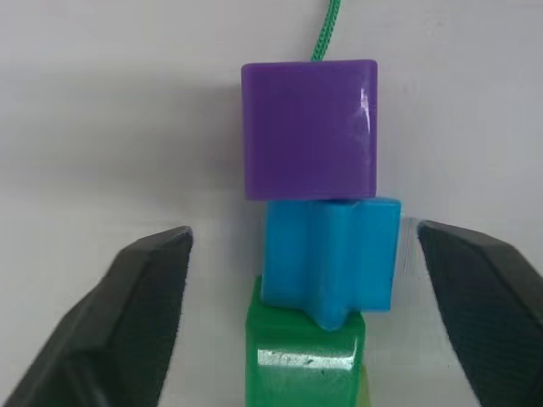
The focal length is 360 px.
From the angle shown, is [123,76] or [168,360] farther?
[123,76]

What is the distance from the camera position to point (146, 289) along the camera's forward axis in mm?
70

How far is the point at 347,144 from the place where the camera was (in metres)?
0.079

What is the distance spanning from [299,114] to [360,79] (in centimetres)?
1.5

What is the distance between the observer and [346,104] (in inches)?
3.04

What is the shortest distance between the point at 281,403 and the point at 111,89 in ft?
0.346

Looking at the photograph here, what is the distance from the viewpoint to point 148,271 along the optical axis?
0.238ft

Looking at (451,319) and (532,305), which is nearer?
(532,305)

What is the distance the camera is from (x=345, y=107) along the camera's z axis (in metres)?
0.077

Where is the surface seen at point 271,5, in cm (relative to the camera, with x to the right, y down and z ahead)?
(0.0, -5.9, 10.6)

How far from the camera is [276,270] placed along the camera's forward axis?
9.3 centimetres

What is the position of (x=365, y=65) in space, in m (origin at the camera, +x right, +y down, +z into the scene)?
(0.020, -0.030, 0.077)

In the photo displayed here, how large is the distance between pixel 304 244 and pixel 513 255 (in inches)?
1.74

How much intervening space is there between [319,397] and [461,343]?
0.037 meters

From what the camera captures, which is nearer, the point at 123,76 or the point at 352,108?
the point at 352,108

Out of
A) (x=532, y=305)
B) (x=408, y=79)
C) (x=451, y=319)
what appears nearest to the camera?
(x=532, y=305)

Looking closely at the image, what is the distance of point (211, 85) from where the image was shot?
11.2 centimetres

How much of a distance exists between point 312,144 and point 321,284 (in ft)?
0.112

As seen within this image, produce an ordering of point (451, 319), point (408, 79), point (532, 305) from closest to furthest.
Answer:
1. point (532, 305)
2. point (451, 319)
3. point (408, 79)

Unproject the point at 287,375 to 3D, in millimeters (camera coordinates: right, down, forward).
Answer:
(4, 44, 93)

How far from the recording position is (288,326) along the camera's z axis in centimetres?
9.2

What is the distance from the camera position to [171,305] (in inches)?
3.52
